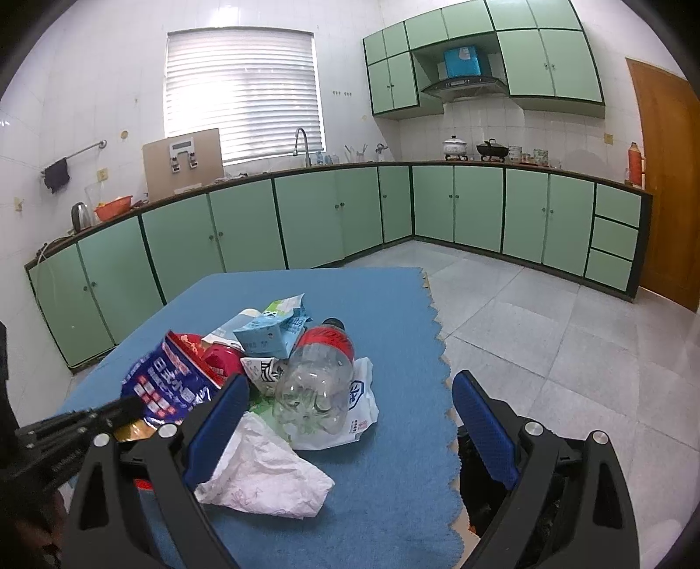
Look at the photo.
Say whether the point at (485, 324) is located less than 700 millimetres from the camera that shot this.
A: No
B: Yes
A: No

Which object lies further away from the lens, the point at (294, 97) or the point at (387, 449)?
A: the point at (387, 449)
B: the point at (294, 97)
B: the point at (294, 97)

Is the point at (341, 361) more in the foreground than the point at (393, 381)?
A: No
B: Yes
B: Yes

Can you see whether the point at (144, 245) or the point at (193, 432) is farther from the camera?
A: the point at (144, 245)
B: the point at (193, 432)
A: the point at (144, 245)

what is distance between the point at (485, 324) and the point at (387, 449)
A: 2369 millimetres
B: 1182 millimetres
B: 1182 millimetres

